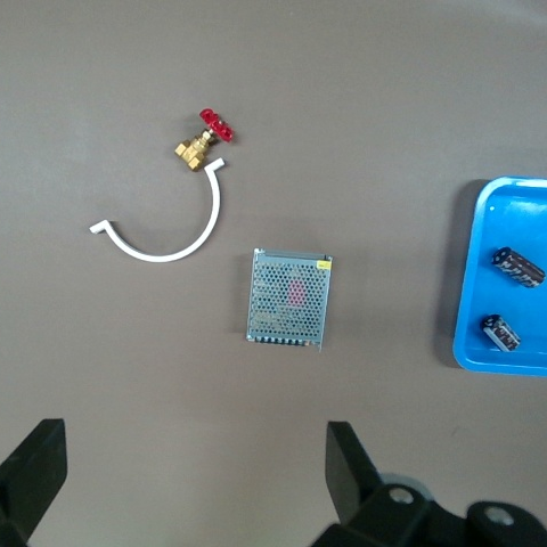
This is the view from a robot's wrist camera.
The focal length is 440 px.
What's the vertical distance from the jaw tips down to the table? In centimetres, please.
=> Roughly 45.8cm.
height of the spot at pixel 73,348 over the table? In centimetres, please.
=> Roughly 0.0cm.
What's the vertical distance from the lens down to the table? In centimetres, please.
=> Roughly 61.0cm.
